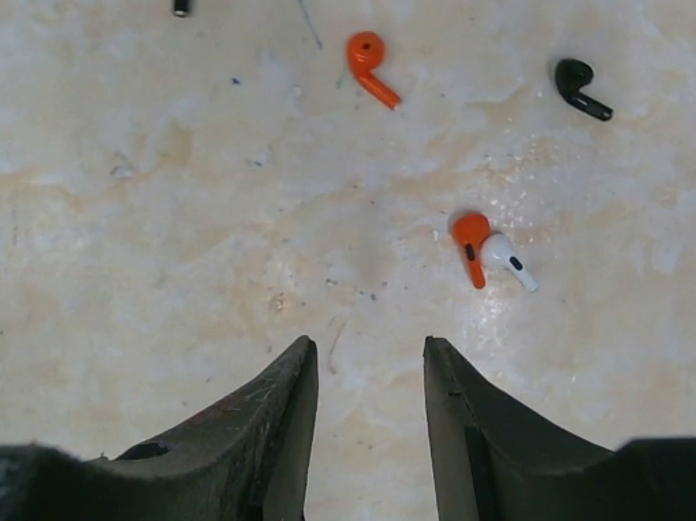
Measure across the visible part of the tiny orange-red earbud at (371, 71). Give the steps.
Real span ≈ 2.6 cm
Endpoints: (360, 33), (379, 99)
Apparent span = sqrt((379 - 360)^2 + (99 - 33)^2) = 69 px
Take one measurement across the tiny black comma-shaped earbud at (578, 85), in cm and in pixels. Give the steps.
Real span ≈ 2.6 cm
Endpoints: (565, 58), (592, 115)
Apparent span = sqrt((592 - 565)^2 + (115 - 58)^2) = 63 px
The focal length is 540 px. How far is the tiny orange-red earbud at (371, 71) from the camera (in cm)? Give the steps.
Distance = focal length * real span / apparent span = 540 * 2.6 / 69 = 20.3 cm
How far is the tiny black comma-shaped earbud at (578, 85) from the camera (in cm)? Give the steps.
Distance = focal length * real span / apparent span = 540 * 2.6 / 63 = 22.3 cm
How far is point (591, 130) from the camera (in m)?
0.23
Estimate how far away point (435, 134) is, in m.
0.23
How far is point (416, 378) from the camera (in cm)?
25.3
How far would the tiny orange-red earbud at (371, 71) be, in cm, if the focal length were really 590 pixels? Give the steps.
Distance = focal length * real span / apparent span = 590 * 2.6 / 69 = 22.2 cm
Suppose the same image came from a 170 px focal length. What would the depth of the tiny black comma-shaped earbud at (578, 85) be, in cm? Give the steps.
Distance = focal length * real span / apparent span = 170 * 2.6 / 63 = 7.0 cm
